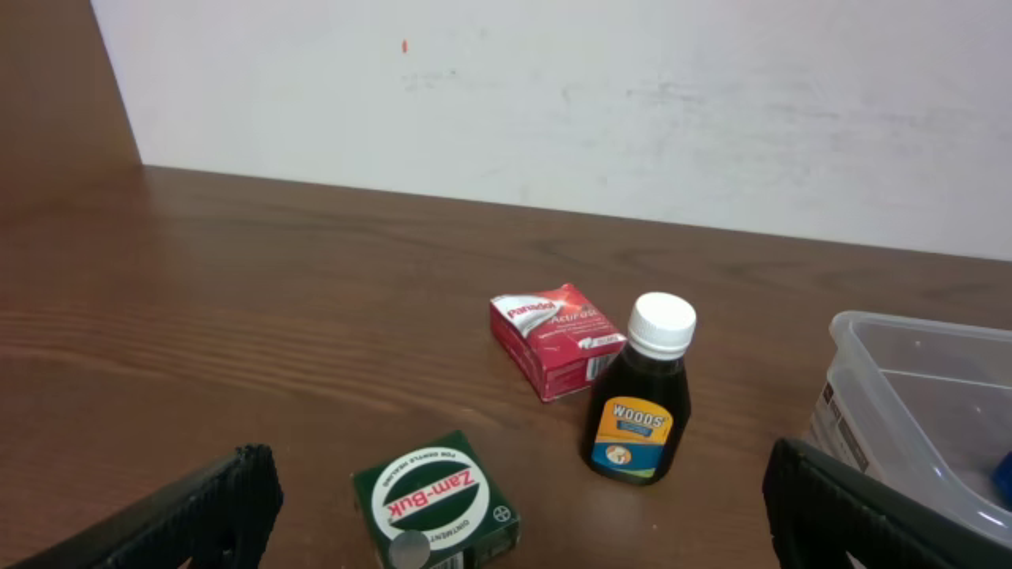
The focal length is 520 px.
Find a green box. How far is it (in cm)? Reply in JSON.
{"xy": [437, 511], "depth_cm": 24.0}
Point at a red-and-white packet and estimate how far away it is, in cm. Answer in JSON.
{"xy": [560, 339], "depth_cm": 34.3}
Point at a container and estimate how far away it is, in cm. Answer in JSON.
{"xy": [897, 419], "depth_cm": 20.9}
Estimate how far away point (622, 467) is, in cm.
28.3
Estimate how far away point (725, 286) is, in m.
0.489
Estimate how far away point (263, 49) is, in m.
0.559
